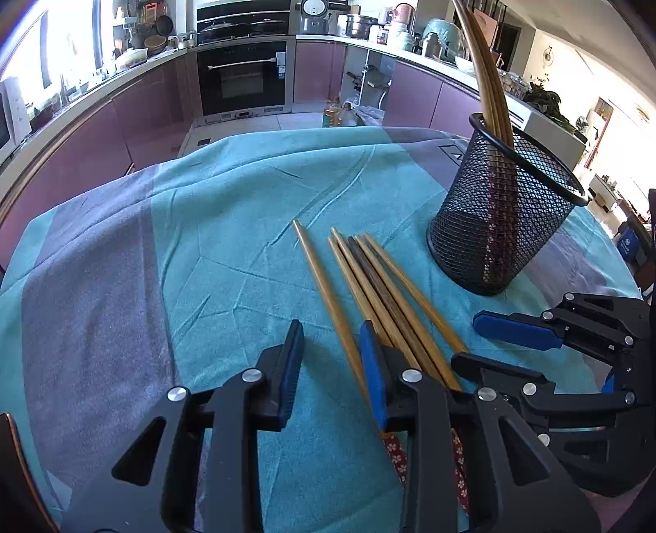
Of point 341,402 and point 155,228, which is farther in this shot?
point 155,228

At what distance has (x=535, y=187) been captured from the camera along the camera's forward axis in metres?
0.089

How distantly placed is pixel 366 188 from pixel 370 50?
164.2 centimetres

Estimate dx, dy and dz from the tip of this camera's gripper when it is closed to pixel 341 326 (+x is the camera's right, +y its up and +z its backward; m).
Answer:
(0.006, 0.002, -0.002)

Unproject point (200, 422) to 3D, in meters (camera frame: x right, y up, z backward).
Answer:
(-0.042, -0.051, -0.062)

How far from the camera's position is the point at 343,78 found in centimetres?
165.1

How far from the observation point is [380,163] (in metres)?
0.232

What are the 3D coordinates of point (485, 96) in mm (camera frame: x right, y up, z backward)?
(99, 108, -111)

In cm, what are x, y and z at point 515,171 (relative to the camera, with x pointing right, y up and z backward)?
(9.1, 4.6, -9.4)

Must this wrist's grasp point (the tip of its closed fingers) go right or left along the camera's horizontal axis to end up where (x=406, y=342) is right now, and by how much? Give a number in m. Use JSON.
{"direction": "right", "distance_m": 0.042}

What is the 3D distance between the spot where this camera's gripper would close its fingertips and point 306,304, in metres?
0.021

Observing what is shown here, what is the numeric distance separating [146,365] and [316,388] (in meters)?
0.095

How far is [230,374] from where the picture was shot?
0.363ft

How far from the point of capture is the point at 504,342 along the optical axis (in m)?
0.133

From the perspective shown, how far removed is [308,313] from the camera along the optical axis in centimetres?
13.7

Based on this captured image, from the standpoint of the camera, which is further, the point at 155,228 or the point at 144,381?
the point at 155,228

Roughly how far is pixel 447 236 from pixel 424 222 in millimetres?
39

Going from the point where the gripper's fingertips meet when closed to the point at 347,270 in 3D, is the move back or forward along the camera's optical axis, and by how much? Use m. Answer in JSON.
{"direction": "forward", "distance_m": 0.024}

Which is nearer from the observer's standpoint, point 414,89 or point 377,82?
point 414,89

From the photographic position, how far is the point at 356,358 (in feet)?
0.404

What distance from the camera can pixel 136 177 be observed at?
0.200m

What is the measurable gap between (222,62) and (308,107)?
3.059 feet

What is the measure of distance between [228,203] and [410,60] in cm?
120.7

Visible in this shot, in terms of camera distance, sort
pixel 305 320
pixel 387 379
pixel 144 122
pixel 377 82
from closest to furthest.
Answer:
pixel 387 379 → pixel 305 320 → pixel 144 122 → pixel 377 82

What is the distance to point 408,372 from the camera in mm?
78

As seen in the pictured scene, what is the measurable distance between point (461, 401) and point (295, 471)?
7.9cm

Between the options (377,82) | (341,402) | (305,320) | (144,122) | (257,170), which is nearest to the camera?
(341,402)
